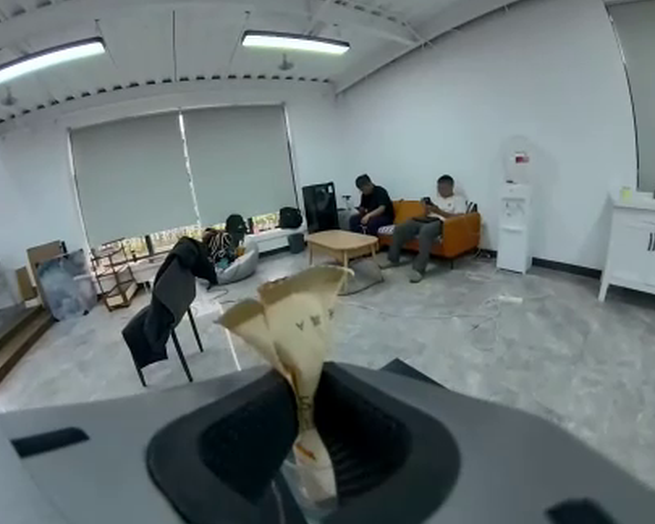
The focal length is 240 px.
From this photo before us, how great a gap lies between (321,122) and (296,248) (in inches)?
91.35

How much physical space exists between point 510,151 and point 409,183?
152.9 cm

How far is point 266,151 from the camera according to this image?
3.768 meters

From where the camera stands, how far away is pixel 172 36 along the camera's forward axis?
1640 mm

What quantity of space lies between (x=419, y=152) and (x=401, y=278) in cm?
179.9

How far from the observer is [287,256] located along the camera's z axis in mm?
3779

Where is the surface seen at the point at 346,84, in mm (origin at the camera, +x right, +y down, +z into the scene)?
(370, -2998, 3557)

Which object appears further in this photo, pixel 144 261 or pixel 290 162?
pixel 290 162

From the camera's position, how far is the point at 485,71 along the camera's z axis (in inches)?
76.44

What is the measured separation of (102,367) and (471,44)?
4.733m

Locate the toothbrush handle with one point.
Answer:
(308, 471)

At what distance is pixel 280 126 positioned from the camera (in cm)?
376.9

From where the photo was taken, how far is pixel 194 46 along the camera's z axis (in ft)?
6.357

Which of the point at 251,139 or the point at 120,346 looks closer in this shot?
the point at 120,346

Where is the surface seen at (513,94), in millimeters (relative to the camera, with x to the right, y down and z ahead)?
(1915, -1640, 1822)

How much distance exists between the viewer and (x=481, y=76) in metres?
2.008

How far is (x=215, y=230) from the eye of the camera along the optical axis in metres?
3.430

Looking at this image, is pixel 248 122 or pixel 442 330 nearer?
pixel 442 330
